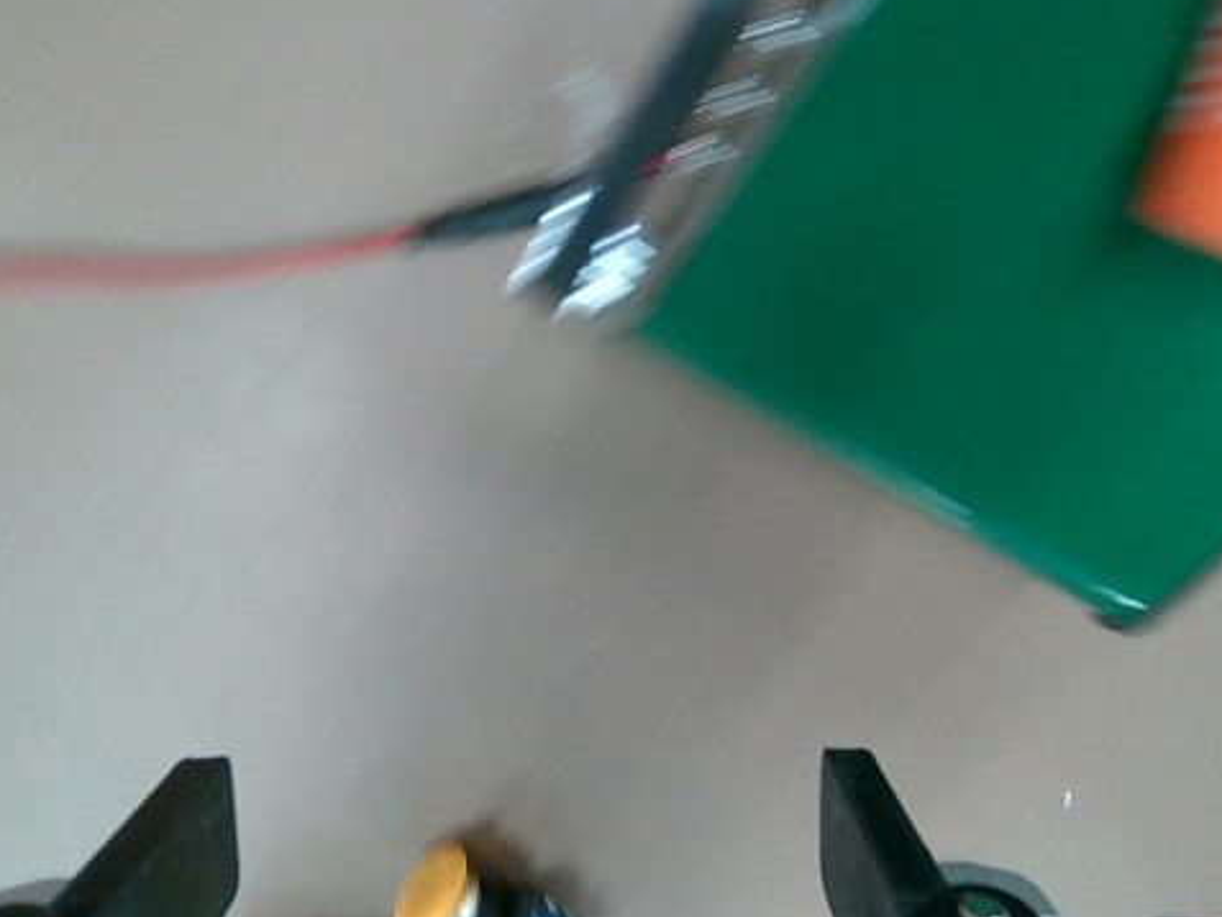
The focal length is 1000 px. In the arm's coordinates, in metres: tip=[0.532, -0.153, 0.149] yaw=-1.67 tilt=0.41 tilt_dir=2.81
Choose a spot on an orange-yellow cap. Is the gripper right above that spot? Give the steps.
Orange-yellow cap: at (431, 895)
Spot straight below the gripper: (611, 363)
Offset right in the picture ~ -0.072 m
Offset up in the picture ~ -0.224 m
Picture right, in the arm's axes = (cos(yaw), sin(yaw)) = (cos(-1.67), sin(-1.67)) = (-0.099, -0.995)
Picture up, in the arm's axes = (-sin(yaw), cos(yaw)) = (0.995, -0.099)
Move = offset right * picture right + offset up * picture up = -0.072 * (-0.099, -0.995) + (-0.224) * (0.995, -0.099) = (-0.216, 0.094) m
New position = tip + move = (0.532, -0.153) + (-0.216, 0.094) = (0.316, -0.059) m
Distance to move = sqrt((-0.216)**2 + 0.094**2) = 0.236 m
Lined up (within 0.02 m)? 0.236 >= 0.02, so no
